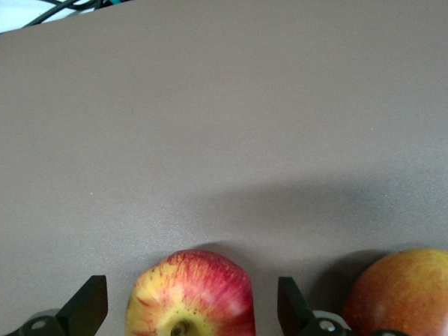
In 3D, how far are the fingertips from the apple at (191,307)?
It's 3.2 cm.
